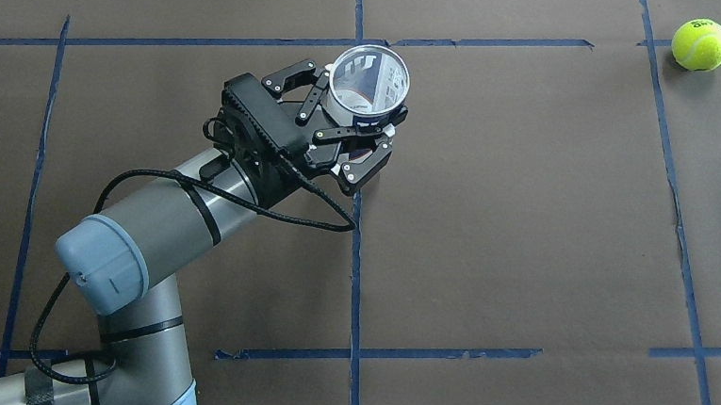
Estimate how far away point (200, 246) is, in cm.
54.8
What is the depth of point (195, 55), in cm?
89.1
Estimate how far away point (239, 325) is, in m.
0.765
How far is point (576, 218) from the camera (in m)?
0.816
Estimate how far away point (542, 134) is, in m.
0.855
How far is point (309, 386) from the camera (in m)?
0.740
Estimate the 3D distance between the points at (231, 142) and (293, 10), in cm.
40.1
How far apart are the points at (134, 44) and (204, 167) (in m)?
0.411
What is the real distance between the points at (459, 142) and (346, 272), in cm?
22.0
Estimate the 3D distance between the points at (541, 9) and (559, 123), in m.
0.171
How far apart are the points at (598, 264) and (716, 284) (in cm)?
14.1
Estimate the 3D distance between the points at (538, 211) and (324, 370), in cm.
32.0
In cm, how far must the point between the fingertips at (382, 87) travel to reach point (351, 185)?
12.0
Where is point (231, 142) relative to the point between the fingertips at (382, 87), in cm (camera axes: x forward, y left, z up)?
-12.3, 12.8, -5.3
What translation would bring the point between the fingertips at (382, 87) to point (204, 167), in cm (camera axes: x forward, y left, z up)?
-12.2, 15.1, -7.3
